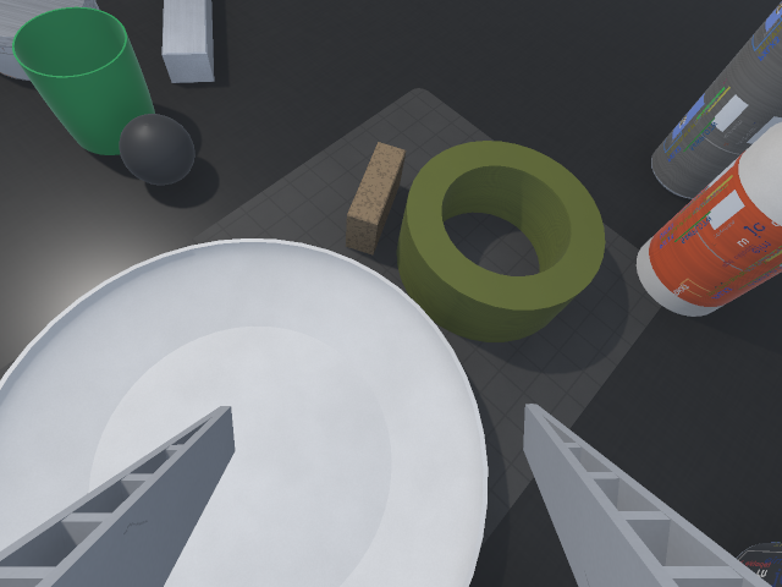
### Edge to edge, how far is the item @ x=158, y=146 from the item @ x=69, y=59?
7 millimeters

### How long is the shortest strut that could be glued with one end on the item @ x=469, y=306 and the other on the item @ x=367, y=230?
12 millimeters

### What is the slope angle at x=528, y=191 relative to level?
90°

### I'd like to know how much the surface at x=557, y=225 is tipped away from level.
90°

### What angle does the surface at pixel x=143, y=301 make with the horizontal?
29°

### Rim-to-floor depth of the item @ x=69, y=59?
62 millimeters

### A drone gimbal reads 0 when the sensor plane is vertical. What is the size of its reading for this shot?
63°

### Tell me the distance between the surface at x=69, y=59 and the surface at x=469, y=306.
300 millimeters

